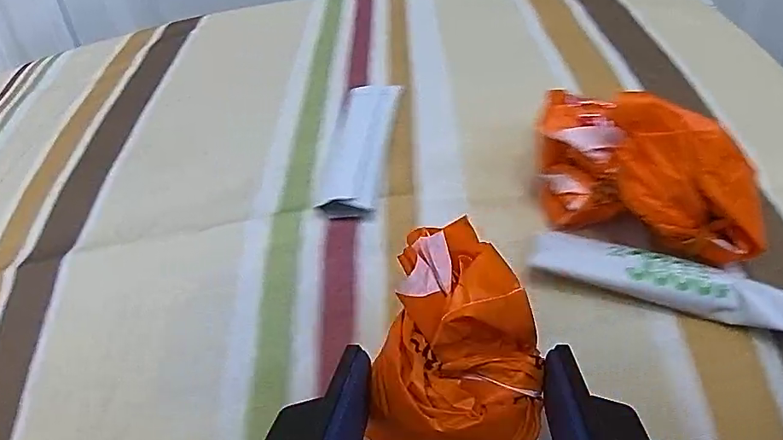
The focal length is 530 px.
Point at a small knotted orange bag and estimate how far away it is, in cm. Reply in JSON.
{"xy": [458, 388], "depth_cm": 10.6}
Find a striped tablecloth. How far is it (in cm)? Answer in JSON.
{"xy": [74, 277], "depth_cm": 16.8}
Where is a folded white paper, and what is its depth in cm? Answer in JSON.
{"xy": [361, 157], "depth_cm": 20.1}
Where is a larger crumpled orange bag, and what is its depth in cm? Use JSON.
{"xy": [663, 175], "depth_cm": 14.5}
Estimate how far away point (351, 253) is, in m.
0.174
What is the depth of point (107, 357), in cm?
14.6
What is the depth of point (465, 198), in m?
0.189
